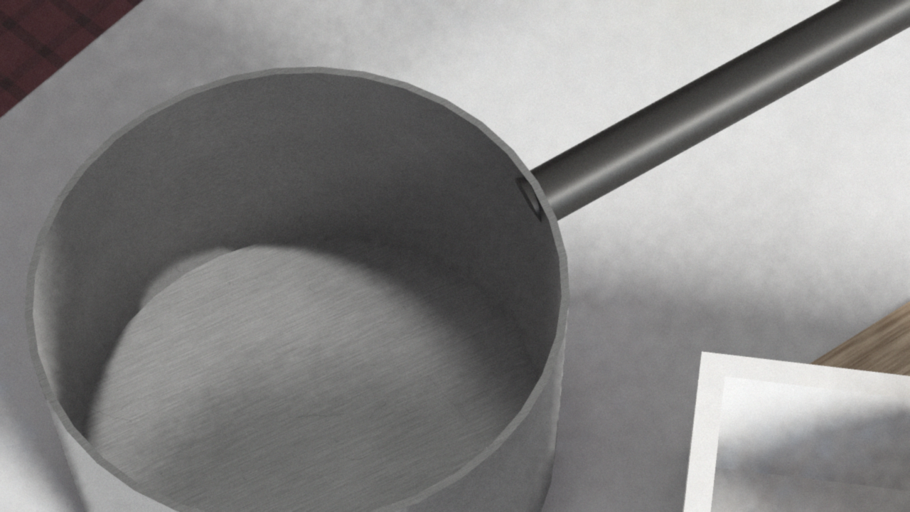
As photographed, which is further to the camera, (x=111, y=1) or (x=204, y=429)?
(x=111, y=1)

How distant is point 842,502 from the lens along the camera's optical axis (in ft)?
3.468

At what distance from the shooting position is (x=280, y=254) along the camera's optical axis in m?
1.124

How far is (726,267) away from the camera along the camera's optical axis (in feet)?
3.680

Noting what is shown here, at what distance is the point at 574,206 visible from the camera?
1.012 metres

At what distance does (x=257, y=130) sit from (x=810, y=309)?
0.241 meters

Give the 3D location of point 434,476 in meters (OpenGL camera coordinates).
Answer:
(-0.008, -0.088, -1.066)

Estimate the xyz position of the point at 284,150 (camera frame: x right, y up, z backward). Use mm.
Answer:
(-68, 42, -1077)

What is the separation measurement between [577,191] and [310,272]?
0.156 m

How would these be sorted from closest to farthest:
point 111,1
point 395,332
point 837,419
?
point 837,419 < point 395,332 < point 111,1

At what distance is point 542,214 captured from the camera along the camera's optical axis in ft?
3.294

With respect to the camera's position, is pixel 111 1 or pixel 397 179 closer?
pixel 397 179

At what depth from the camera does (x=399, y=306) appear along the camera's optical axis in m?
1.109

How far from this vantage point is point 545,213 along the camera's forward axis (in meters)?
1.000

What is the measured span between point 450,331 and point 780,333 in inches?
5.36

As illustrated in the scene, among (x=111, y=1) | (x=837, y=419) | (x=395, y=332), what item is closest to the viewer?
(x=837, y=419)

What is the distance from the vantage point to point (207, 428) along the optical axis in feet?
3.541

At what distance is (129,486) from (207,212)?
0.183 metres

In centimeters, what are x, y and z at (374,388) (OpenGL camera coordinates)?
(-3.3, -5.4, -108.8)

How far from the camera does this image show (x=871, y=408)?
1010 mm

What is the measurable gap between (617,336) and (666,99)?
129 millimetres

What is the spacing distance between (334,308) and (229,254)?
0.171 feet

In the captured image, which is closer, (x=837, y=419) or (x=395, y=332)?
(x=837, y=419)
